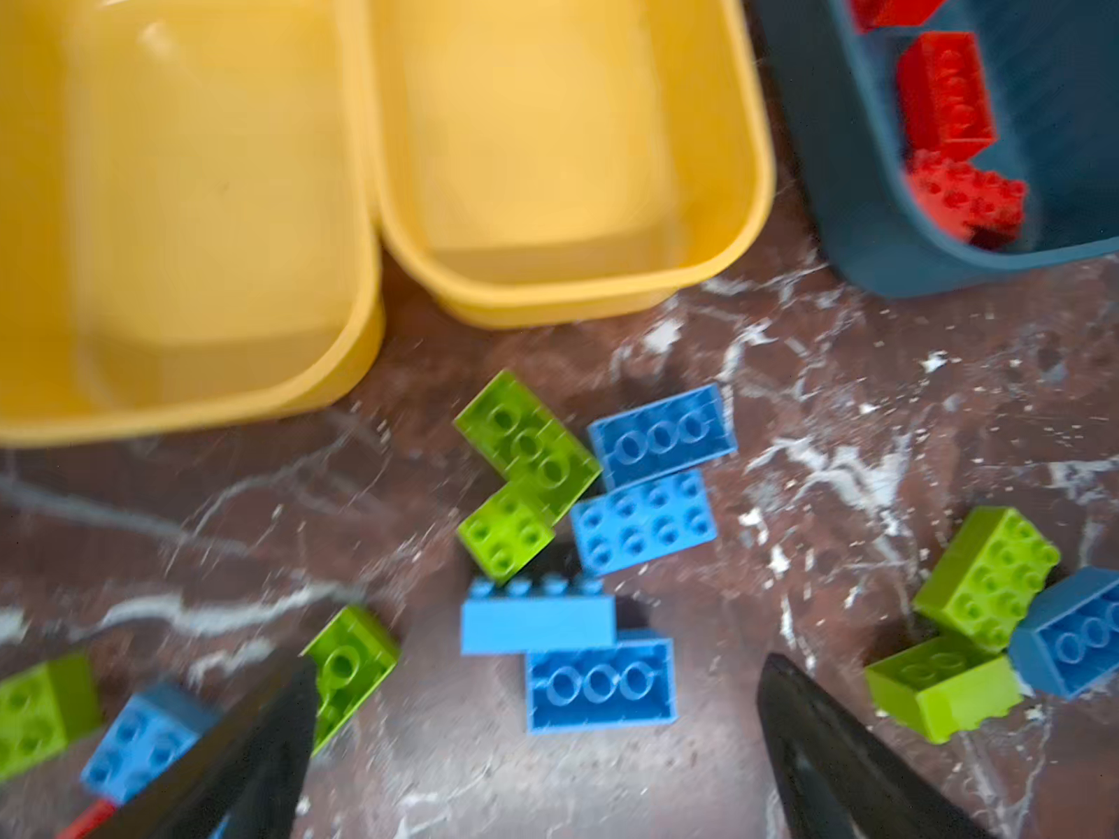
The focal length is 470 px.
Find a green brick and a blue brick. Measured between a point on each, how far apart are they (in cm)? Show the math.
Green brick: pixel (17, 723), depth: about 18.4 cm
Blue brick: pixel (591, 689), depth: about 20.5 cm
Gap across the image: about 22.7 cm
Depth gap = 20.5 - 18.4 = 2.1 cm
Straight-line distance = sqrt(gap across the image^2 + depth gap^2) = sqrt(22.7^2 + 2.1^2) = 22.8 cm
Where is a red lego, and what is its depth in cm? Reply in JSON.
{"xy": [941, 80], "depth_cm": 26.9}
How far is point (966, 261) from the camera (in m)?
0.202
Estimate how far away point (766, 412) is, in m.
0.253
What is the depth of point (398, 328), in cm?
24.0
